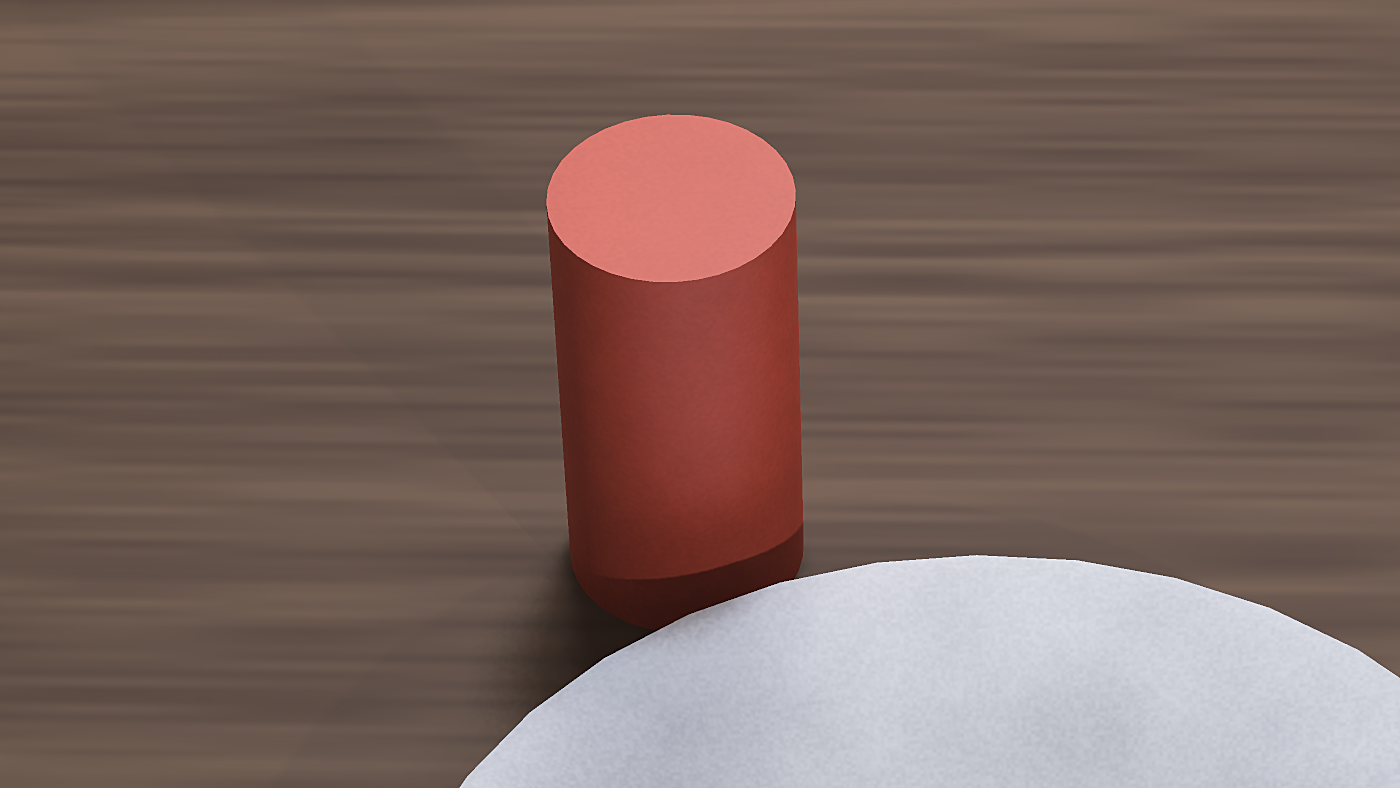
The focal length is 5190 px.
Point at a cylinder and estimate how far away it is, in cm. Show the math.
Location: (677, 365)
Edge pixels: (665, 115), (698, 610)
Size in pixels = √((698 - 665)² + (610 - 115)²) = 496 px
Physical size ≈ 6.9 cm
Depth = focal length × physical size / size in pixels = 5190 × 6.9 / 496 = 72.2 cm
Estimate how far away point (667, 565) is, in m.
0.693
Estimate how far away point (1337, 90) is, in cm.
77.8
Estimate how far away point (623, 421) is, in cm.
67.6
